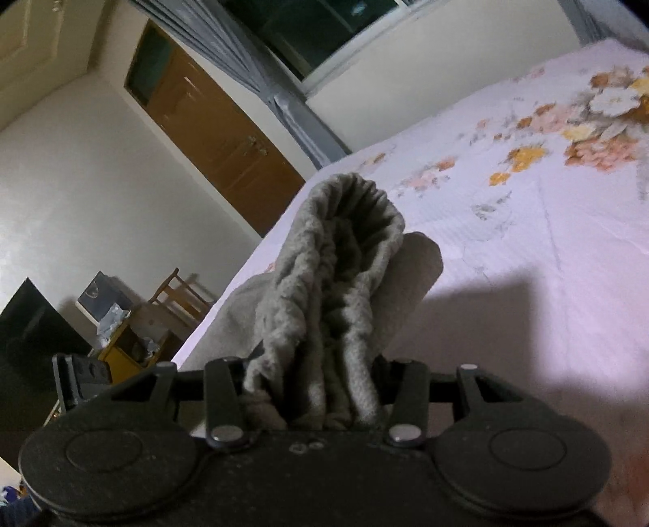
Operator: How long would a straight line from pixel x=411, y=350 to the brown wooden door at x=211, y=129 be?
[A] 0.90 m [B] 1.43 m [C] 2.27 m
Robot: C
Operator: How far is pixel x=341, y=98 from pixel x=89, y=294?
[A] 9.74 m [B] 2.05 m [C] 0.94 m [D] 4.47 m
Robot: B
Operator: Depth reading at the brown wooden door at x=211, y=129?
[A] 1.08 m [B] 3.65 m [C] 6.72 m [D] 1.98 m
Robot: D
